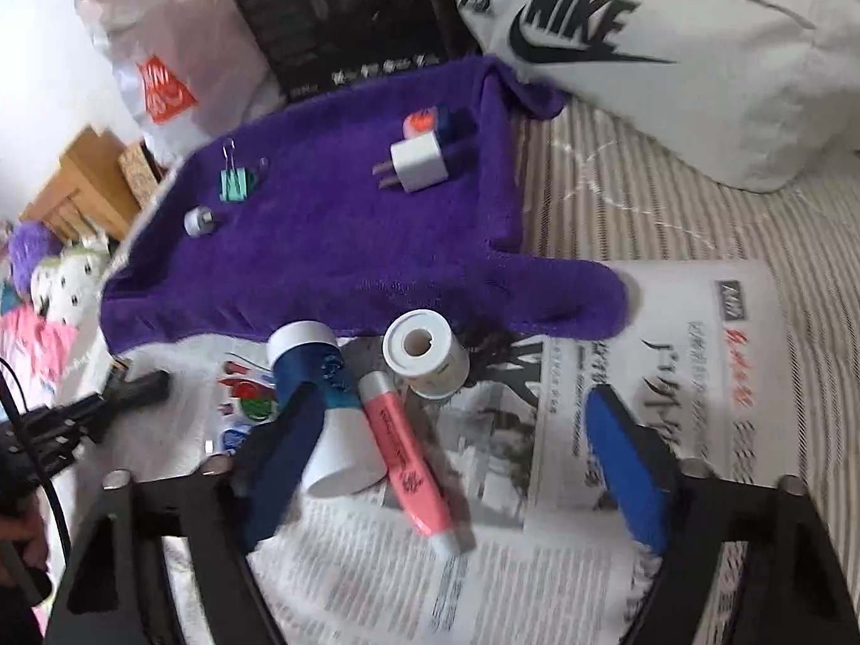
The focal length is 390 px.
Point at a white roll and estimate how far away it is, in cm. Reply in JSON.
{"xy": [425, 354], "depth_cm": 14.5}
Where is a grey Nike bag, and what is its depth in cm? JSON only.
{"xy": [697, 35], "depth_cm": 13.3}
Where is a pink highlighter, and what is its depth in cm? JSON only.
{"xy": [409, 454], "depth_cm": 14.1}
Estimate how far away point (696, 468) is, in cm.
6.6
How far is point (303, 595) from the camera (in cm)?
11.8
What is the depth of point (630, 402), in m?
0.138
